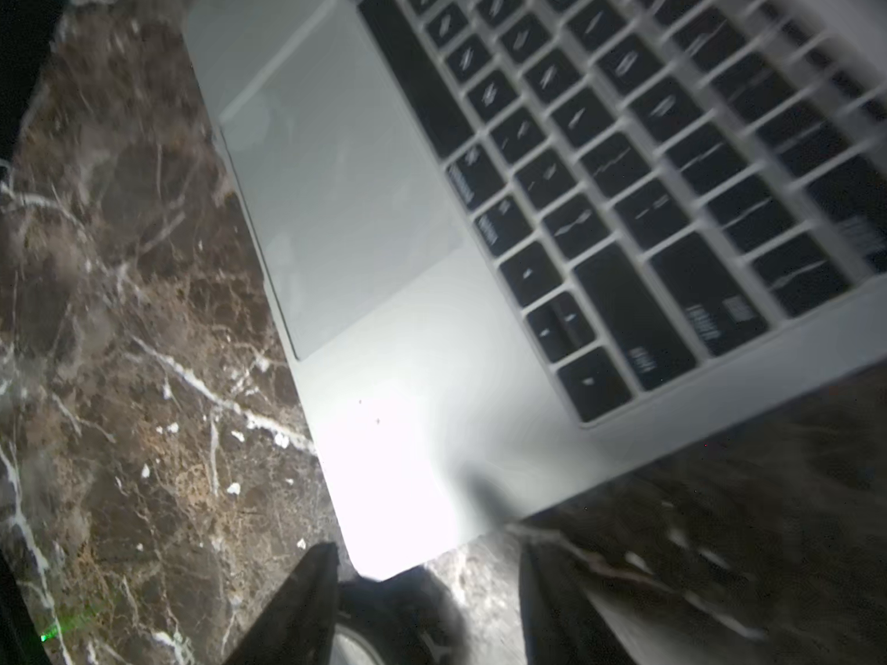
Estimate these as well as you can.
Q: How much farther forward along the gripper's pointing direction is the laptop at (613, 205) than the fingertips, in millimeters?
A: 66 millimeters
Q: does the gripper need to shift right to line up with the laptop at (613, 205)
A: Yes
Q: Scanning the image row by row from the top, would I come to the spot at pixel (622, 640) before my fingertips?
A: No
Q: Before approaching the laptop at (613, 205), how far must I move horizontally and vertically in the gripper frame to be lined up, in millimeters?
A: Right by 59 millimeters, up by 67 millimeters
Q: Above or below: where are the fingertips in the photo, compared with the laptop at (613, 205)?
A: Below
